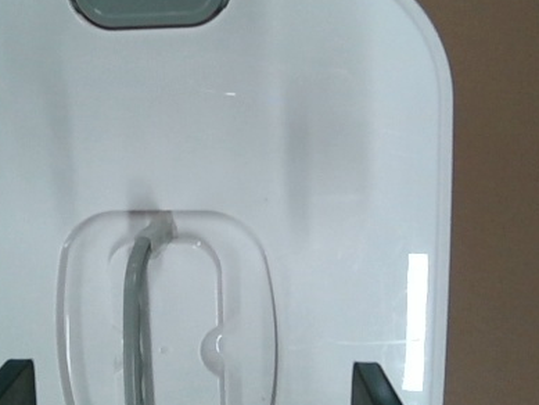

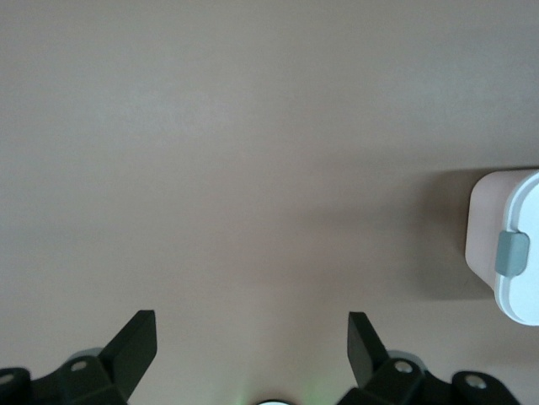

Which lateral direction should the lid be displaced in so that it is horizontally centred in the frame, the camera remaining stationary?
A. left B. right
A
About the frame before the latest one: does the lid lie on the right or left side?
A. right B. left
B
